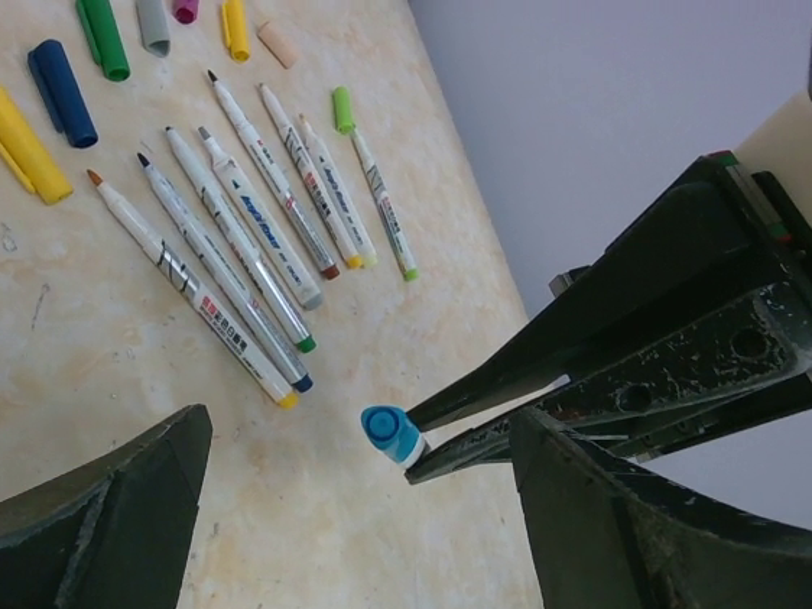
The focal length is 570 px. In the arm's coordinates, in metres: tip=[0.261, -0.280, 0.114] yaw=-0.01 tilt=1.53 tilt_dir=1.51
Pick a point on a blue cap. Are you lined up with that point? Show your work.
Blue cap: at (49, 65)
Where the gripper would land, going straight down: (139, 507)
Gap right in the picture ≈ -0.094 m
Gap up in the picture ≈ 0.146 m
Picture right, in the arm's axes = (cos(yaw), sin(yaw)) = (cos(-0.01), sin(-0.01)) = (1.000, -0.010)
Picture up, in the arm's axes = (-sin(yaw), cos(yaw)) = (0.010, 1.000)
Move = gap right × picture right + gap up × picture up = -0.094 × (1.000, -0.010) + 0.146 × (0.010, 1.000) = (-0.093, 0.147) m
Target = tip + move = (0.261, -0.280) + (-0.093, 0.147) = (0.168, -0.133) m
Length of the move = √((-0.093)² + 0.147²) = 0.174 m
Lined up (within 0.02 m)? 0.174 ≥ 0.02, so no
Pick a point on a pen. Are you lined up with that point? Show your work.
Pen: at (213, 311)
Where the gripper would land, going straight down: (139, 507)
Gap right in the picture ≈ 0.005 m
Gap up in the picture ≈ 0.089 m
Picture right, in the arm's axes = (cos(yaw), sin(yaw)) = (cos(-0.01), sin(-0.01)) = (1.000, -0.010)
Picture up, in the arm's axes = (-sin(yaw), cos(yaw)) = (0.010, 1.000)
Move = gap right × picture right + gap up × picture up = 0.005 × (1.000, -0.010) + 0.089 × (0.010, 1.000) = (0.006, 0.089) m
Target = tip + move = (0.261, -0.280) + (0.006, 0.089) = (0.267, -0.191) m
Length of the move = √(0.006² + 0.089²) = 0.089 m
Lined up (within 0.02 m)? 0.089 ≥ 0.02, so no
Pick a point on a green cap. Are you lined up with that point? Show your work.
Green cap: at (344, 122)
Where the gripper would land, going straight down: (139, 507)
Gap right in the picture ≈ 0.077 m
Gap up in the picture ≈ 0.321 m
Picture right, in the arm's axes = (cos(yaw), sin(yaw)) = (cos(-0.01), sin(-0.01)) = (1.000, -0.010)
Picture up, in the arm's axes = (-sin(yaw), cos(yaw)) = (0.010, 1.000)
Move = gap right × picture right + gap up × picture up = 0.077 × (1.000, -0.010) + 0.321 × (0.010, 1.000) = (0.080, 0.320) m
Target = tip + move = (0.261, -0.280) + (0.080, 0.320) = (0.341, 0.040) m
Length of the move = √(0.080² + 0.320²) = 0.330 m
Lined up (within 0.02 m)? 0.330 ≥ 0.02, so no
